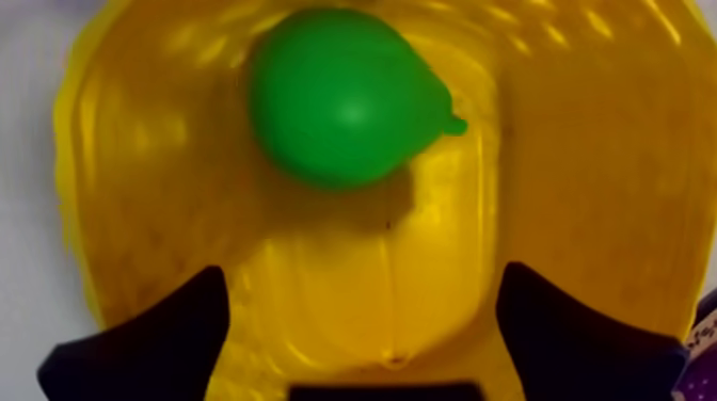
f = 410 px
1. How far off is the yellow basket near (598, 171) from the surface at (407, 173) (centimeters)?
9.2 centimetres
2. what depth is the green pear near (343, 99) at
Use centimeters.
12.5 centimetres
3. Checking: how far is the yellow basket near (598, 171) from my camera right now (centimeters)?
15.1 centimetres
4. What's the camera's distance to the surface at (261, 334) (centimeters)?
20.5 centimetres
